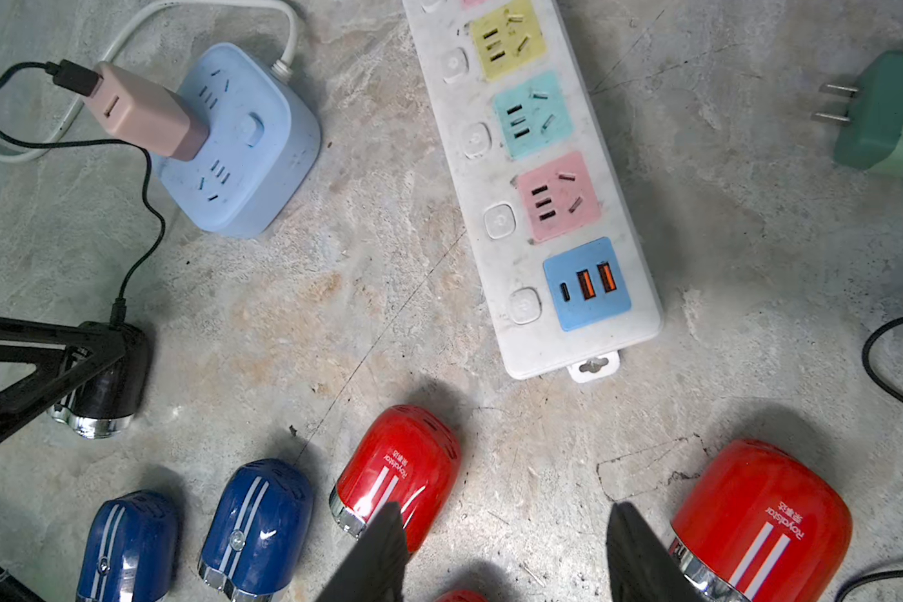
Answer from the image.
With pixel x increasing to the right, is the pink adapter's x-coordinate minus the image centre's x positive or negative?
A) negative
B) positive
A) negative

Which way would you flick the white power strip, right or left from the camera's view, to shrink its gap to the pink adapter?
A) left
B) right
A) left

Would the left-right distance between the light blue socket cube at pixel (251, 146) and the white power strip start shrinking if the light blue socket cube at pixel (251, 146) rolled toward the left of the picture?
A) yes
B) no
B) no

